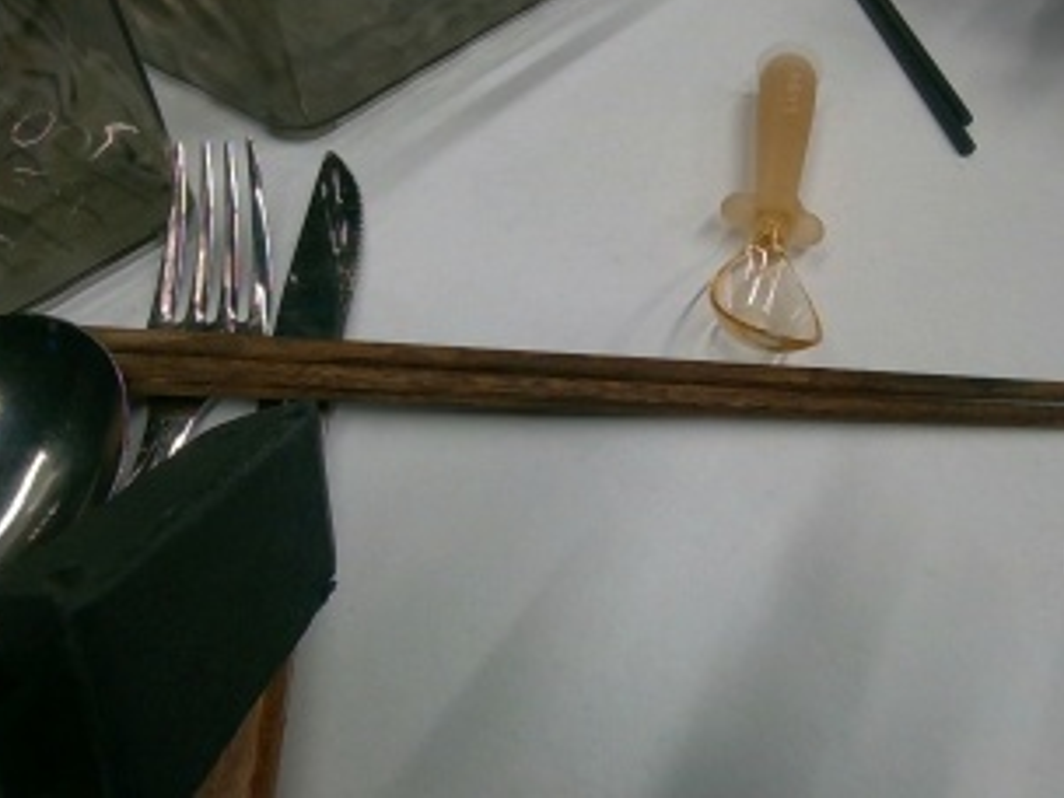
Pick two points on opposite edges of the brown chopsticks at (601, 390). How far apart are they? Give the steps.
Actual size ≈ 1.2 cm
Edges: (600, 412), (604, 356)
Size in the image = √((604 - 600)² + (412 - 356)²) = 56 px
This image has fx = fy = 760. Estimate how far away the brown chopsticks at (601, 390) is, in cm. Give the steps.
Distance = focal length · actual size / size in the image = 760 · 1.2 / 56 = 16.3 cm
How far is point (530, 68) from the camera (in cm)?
24.3
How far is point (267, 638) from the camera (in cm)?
7.3
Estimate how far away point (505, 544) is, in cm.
14.2
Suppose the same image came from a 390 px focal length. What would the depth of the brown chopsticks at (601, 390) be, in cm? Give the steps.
Distance = focal length · actual size / size in the image = 390 · 1.2 / 56 = 8.4 cm
